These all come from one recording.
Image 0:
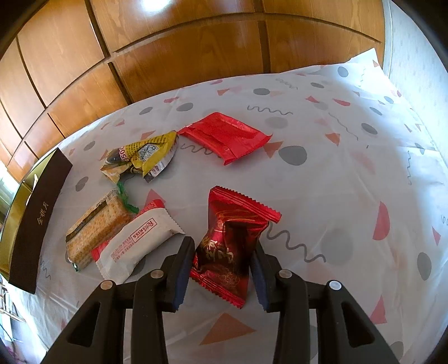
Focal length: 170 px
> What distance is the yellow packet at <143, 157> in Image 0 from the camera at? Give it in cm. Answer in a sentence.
The camera sees the yellow packet at <143, 157> in Image 0 at a depth of 17.0 cm.
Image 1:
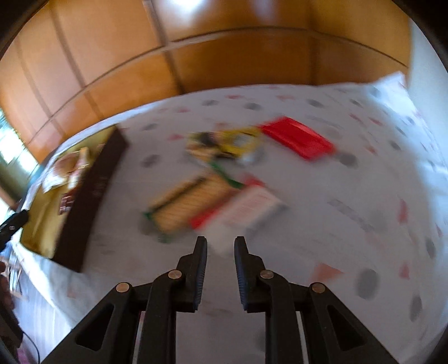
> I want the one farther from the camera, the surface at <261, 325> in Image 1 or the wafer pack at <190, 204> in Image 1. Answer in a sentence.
Of the pair the surface at <261, 325> in Image 1 and the wafer pack at <190, 204> in Image 1, the one farther out is the wafer pack at <190, 204> in Image 1.
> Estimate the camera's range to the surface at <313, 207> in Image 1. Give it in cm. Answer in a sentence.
From where the picture was taken, the surface at <313, 207> in Image 1 is about 16.6 cm away.
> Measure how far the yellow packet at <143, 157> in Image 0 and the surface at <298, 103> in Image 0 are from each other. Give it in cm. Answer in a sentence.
From the yellow packet at <143, 157> in Image 0 to the surface at <298, 103> in Image 0 it is 23.6 cm.
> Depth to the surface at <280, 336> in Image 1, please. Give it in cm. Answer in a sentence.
Relative to the camera, the surface at <280, 336> in Image 1 sits at a depth of 4.1 cm.
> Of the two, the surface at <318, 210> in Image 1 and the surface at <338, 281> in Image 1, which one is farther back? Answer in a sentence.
Ranking the surface at <318, 210> in Image 1 and the surface at <338, 281> in Image 1 by depth, the farther comes out as the surface at <318, 210> in Image 1.
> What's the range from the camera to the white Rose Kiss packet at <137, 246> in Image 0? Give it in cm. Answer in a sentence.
From where the picture was taken, the white Rose Kiss packet at <137, 246> in Image 0 is about 11.9 cm away.
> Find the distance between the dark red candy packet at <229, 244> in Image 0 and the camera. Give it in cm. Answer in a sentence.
From the lens, the dark red candy packet at <229, 244> in Image 0 is about 9.6 cm away.
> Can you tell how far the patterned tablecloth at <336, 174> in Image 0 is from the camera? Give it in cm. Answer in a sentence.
The camera depth at the patterned tablecloth at <336, 174> in Image 0 is 13.9 cm.
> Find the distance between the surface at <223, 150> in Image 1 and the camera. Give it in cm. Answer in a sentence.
The range from the camera to the surface at <223, 150> in Image 1 is 22.0 cm.
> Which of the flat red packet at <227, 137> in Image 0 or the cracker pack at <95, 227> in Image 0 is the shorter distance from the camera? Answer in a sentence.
Between the flat red packet at <227, 137> in Image 0 and the cracker pack at <95, 227> in Image 0, the one that comes first in depth is the cracker pack.
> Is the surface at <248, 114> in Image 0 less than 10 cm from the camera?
Nope.
